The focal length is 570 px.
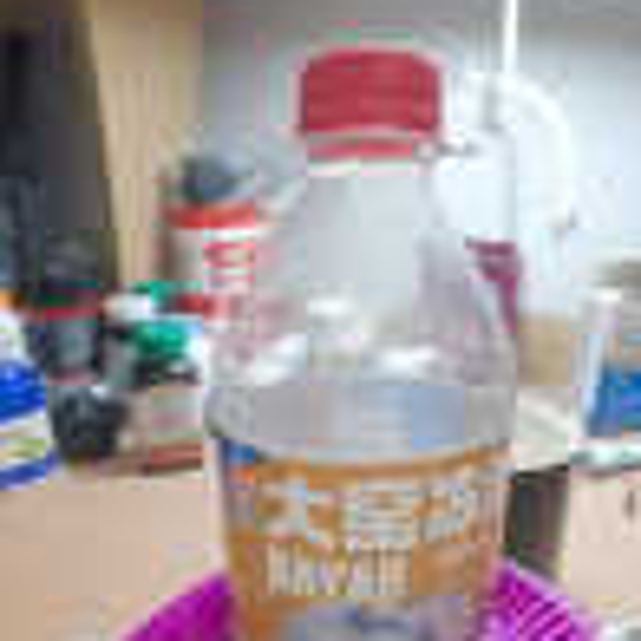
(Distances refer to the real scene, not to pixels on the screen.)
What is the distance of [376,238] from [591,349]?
1.527 ft

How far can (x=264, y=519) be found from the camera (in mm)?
86

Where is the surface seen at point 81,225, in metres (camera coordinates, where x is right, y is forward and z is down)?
(-0.395, 0.876, -0.156)

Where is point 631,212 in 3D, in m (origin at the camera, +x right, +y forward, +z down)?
(0.405, 0.663, -0.145)

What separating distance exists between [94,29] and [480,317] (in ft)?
1.687

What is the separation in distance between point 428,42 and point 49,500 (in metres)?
0.678

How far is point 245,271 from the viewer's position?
59.9 centimetres

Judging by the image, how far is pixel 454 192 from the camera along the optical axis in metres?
0.727

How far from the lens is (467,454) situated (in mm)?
82

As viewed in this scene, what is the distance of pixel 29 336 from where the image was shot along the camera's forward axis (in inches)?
19.64

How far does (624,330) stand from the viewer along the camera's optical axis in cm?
45.4

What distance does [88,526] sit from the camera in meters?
0.352

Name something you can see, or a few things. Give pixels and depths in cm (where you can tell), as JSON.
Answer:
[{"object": "dark cup", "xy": [539, 467], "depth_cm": 26.3}, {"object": "clear plastic water bottle", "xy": [363, 421]}]

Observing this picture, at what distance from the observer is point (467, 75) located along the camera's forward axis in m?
0.680

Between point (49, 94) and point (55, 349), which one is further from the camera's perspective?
point (49, 94)

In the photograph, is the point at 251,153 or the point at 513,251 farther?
the point at 251,153

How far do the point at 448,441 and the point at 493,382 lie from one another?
0.012 m
